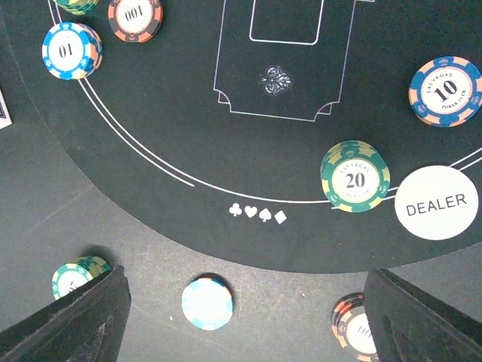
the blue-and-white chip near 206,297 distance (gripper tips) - 13.8 centimetres
